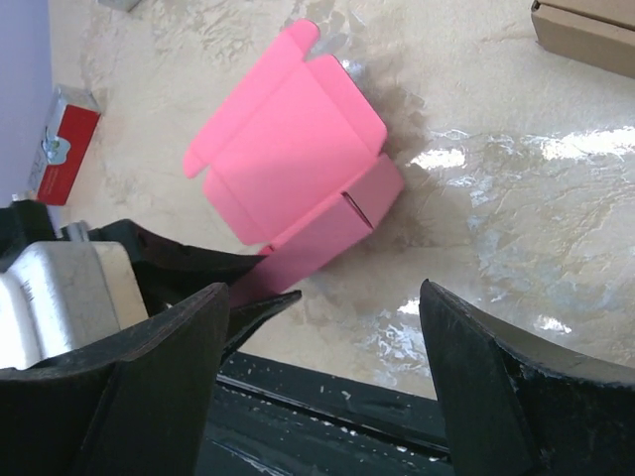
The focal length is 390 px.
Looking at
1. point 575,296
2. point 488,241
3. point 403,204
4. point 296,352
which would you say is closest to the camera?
point 575,296

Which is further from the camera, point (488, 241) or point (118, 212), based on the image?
point (118, 212)

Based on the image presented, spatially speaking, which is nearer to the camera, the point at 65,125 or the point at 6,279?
the point at 6,279

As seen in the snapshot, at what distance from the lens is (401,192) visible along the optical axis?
27.7 cm

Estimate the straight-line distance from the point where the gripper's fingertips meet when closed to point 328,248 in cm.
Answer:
5.9

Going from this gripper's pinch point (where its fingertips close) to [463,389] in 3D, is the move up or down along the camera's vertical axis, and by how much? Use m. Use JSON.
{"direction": "down", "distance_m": 0.020}

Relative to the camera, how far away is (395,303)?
285mm

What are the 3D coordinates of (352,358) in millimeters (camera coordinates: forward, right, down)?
(310, 22, 91)

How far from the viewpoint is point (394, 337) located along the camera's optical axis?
0.29 meters

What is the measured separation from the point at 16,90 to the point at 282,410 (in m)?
0.65

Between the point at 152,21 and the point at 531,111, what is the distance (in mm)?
430

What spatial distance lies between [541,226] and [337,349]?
176 millimetres

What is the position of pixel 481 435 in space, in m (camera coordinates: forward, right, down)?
(0.090, 0.036, 0.044)

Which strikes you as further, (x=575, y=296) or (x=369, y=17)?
(x=369, y=17)

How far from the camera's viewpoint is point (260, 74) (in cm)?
27.9

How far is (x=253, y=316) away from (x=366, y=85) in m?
0.19

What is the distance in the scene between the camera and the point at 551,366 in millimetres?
69

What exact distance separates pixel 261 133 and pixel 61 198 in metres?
0.48

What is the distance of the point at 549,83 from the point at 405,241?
128 mm

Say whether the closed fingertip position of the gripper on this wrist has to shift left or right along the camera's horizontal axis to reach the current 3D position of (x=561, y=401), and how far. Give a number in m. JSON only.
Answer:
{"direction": "right", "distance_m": 0.038}

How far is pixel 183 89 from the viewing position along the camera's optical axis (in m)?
0.42

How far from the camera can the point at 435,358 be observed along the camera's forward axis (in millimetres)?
127

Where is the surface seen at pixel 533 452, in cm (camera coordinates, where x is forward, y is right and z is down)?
(6.9, 3.7, 3.7)

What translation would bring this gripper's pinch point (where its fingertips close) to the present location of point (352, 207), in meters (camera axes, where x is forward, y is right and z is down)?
(0.043, 0.015, -0.036)

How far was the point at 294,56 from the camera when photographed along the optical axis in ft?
0.87

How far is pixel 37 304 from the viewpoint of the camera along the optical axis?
3.65 inches

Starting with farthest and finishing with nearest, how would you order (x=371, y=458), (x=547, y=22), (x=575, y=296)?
1. (x=371, y=458)
2. (x=575, y=296)
3. (x=547, y=22)
